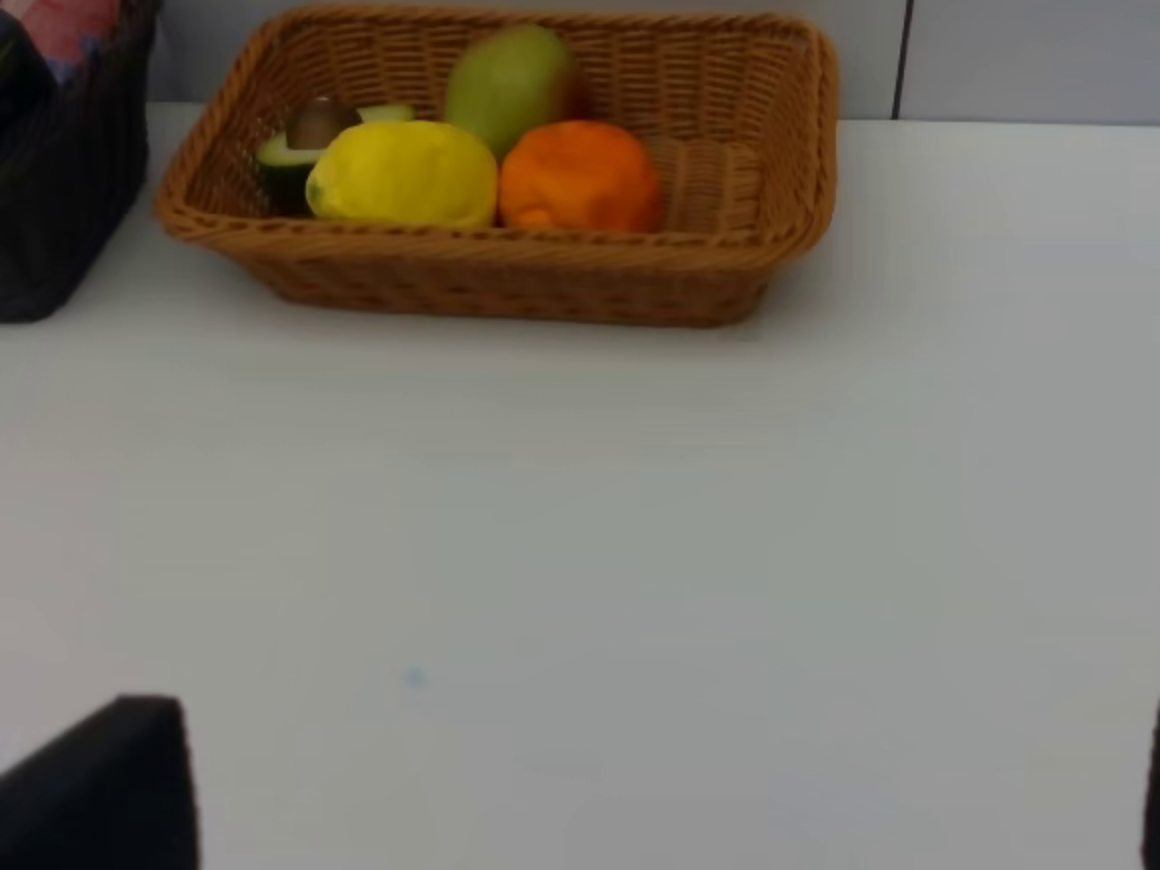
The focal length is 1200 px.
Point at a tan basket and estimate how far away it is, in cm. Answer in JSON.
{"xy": [741, 199], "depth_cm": 60.8}
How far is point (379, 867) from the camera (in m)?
0.388
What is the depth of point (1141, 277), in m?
0.580
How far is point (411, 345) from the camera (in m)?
0.561
